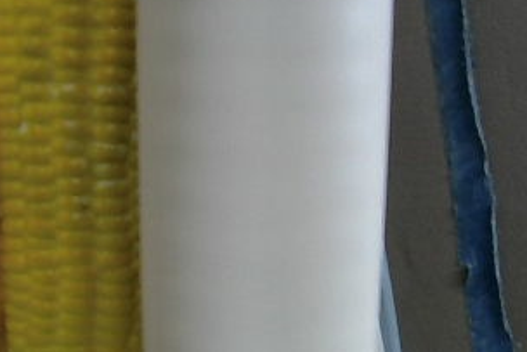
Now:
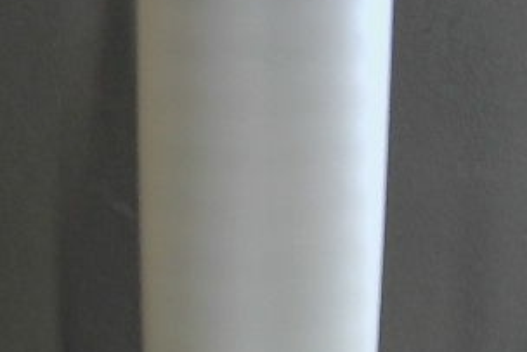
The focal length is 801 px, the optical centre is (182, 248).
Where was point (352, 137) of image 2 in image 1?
moved
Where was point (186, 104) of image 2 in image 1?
moved
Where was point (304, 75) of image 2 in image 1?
moved
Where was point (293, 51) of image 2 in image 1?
moved
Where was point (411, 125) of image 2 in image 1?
out of view
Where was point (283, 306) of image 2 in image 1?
moved
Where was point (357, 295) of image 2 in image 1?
moved
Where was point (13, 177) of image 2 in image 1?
out of view
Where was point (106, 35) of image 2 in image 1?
out of view
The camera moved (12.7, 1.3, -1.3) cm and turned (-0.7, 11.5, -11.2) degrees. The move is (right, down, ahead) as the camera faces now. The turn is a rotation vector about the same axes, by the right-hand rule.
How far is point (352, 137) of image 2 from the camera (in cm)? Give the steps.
Same point in image 1: it moved, so can't triangulate
Depth by eye: about 10.2 cm
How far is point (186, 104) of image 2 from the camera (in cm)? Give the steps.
Same point in image 1: it moved, so can't triangulate
Depth by eye: about 10.2 cm
